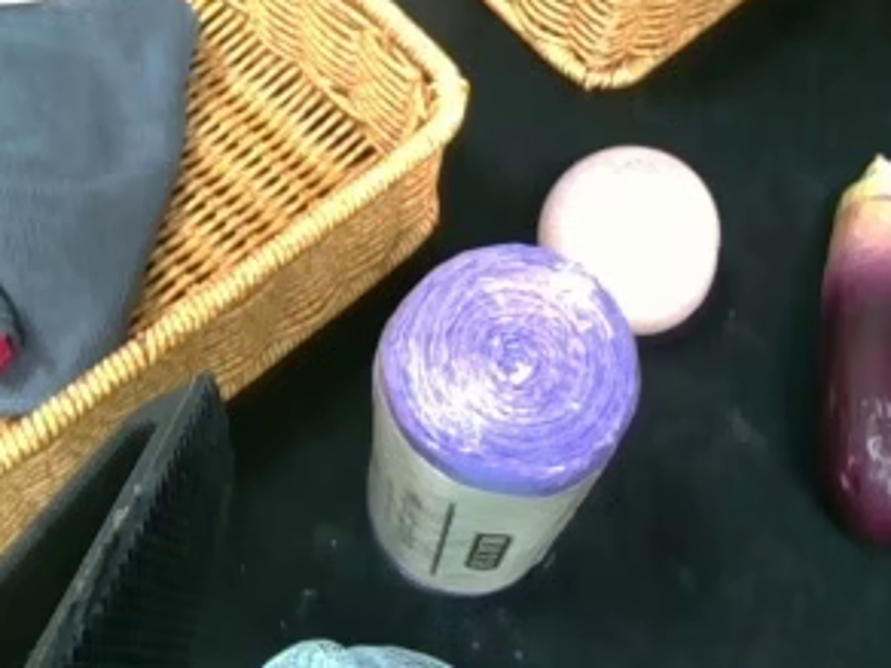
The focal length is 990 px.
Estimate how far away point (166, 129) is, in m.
0.344
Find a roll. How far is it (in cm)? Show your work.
Pixel: (508, 358)
Edge pixels: (380, 344), (589, 487)
Span in the image = √((589 − 380)² + (487 − 344)²) = 253 px
Physical span ≈ 6.0 cm
Depth = focal length × physical span / span in the image = 990 × 6.0 / 253 = 23.5 cm
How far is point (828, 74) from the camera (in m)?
0.442
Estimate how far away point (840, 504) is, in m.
0.348
